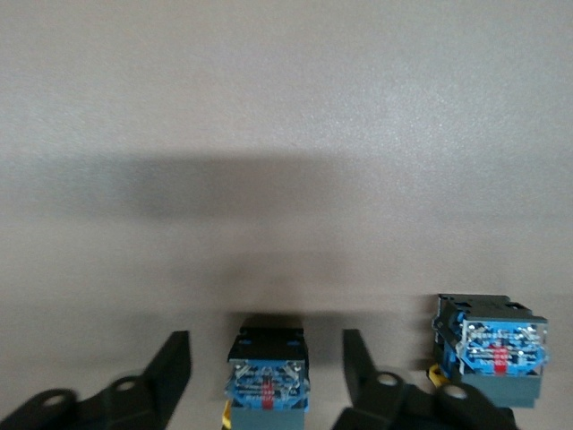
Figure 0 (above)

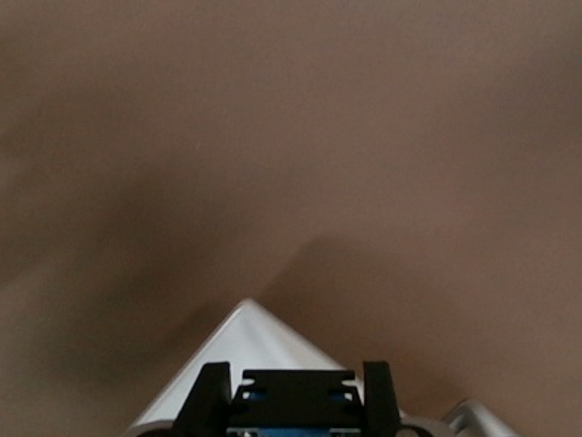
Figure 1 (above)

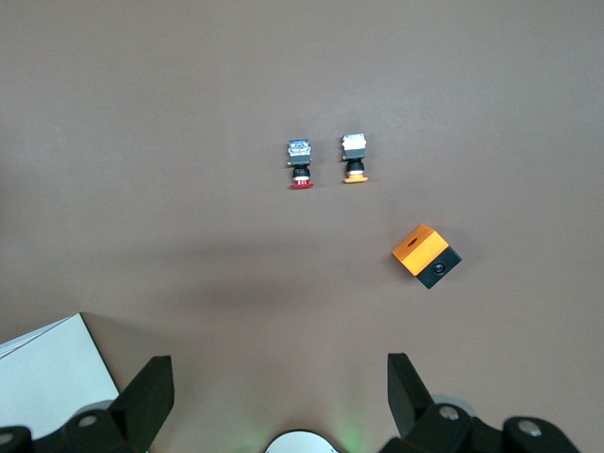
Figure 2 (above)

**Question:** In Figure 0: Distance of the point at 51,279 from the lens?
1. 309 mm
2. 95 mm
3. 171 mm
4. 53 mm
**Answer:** 3. 171 mm

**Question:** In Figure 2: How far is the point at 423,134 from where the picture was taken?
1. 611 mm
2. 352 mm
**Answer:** 1. 611 mm

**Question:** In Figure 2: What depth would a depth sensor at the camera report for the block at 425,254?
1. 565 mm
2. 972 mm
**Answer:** 1. 565 mm

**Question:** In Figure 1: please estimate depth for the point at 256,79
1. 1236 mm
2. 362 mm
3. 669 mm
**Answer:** 2. 362 mm

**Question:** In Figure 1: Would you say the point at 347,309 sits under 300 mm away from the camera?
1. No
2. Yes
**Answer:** 1. No

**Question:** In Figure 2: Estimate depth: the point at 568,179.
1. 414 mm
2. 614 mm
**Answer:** 2. 614 mm

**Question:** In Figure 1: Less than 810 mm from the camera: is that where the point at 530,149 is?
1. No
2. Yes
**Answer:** 2. Yes

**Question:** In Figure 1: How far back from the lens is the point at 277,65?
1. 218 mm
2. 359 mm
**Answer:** 2. 359 mm

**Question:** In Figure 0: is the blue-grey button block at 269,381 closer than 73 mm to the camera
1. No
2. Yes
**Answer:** 1. No

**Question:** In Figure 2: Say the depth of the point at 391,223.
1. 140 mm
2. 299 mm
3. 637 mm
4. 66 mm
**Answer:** 3. 637 mm

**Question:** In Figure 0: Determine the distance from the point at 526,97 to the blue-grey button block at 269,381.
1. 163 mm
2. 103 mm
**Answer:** 1. 163 mm

